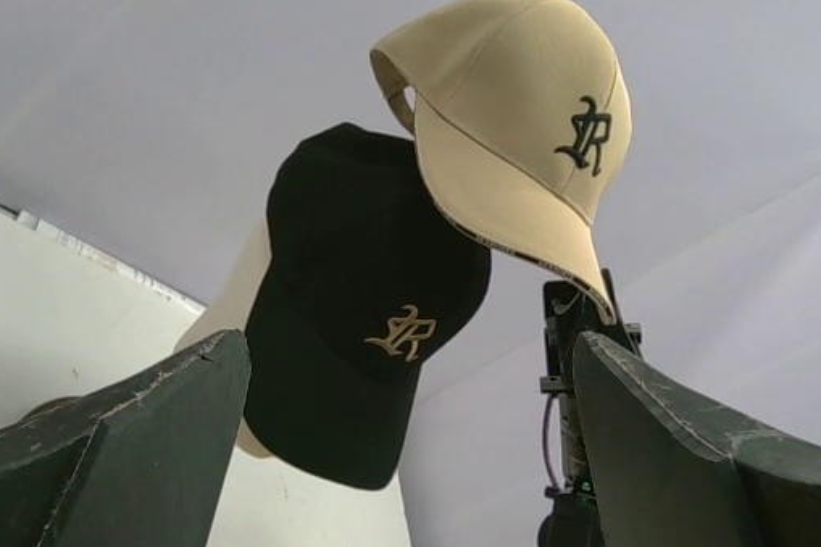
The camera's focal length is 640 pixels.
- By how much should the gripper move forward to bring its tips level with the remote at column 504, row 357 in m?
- remote not visible
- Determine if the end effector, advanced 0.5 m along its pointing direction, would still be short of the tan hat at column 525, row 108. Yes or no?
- no
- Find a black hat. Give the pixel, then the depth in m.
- column 363, row 318, 0.421 m
